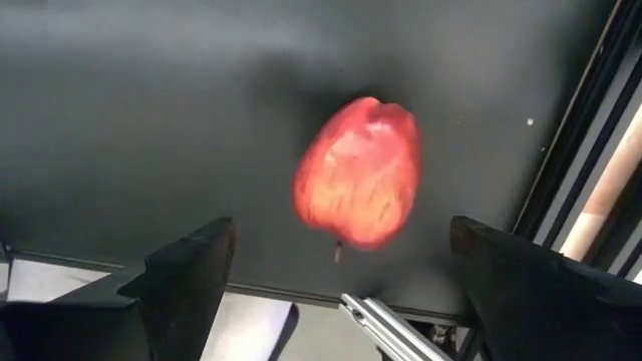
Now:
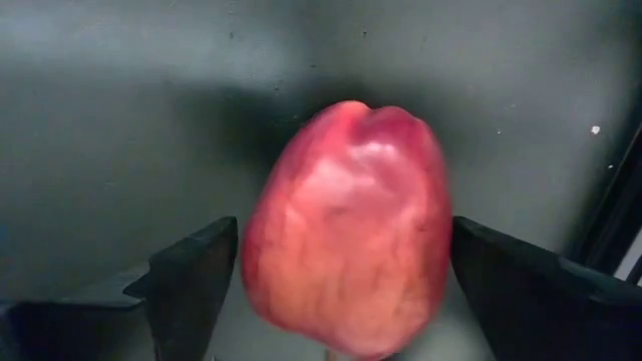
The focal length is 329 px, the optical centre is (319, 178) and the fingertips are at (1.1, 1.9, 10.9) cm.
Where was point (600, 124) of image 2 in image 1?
[536, 118]
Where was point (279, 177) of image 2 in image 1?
[322, 137]
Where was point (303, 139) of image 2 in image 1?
[338, 117]
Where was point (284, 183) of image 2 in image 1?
[325, 140]
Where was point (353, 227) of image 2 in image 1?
[362, 167]
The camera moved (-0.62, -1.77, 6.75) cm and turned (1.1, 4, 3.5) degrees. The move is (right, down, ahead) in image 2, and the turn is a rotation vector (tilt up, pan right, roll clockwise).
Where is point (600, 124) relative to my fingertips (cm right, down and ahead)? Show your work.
In image 1: (536, 118)
Lens distortion: small
With the camera's turn undone = (536, 118) rotated by (-1.1, -4, -3.5) degrees = (500, 115)
Shift in x = 500 − 600 = -100 px
Pixels from centre = 500 − 319 = 181 px
Depth = (focal length × move right − pixels from centre × move ahead) / shift = (329 × (-0.62) − 181 × 6.75) / (-100) = (-203.98 − 1221.75) / (-100) = -1425.73 / (-100) = 14.3 cm
Right of the camera ≈ 12.4 cm
Down from the camera ≈ -2.3 cm
From the fingertips = (right, down, depth) − fingertips = (12.4, -2.3, 14.3) − (1.1, 1.9, 10.9) = (11.3, -4.2, 3.4) cm
Between the fingers? no
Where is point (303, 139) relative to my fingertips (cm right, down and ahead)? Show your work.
In image 1: (338, 117)
Lens distortion: too large to triangulate
Depth by eye ≈ 9.2 cm
Right of the camera = (x − centre x) × depth / focal length = (303 − 319) × 9.2 / 329 = -0.4 cm
Down from the camera = (y − centre y) × depth / focal length = (139 − 178) × 9.2 / 329 = -1.1 cm
From the fingertips = (right, down, depth) − fingertips = (-0.4, -1.1, 9.2) − (1.1, 1.9, 10.9) = (-1.5, -3.0, -1.7) cm
Between the fingers? no
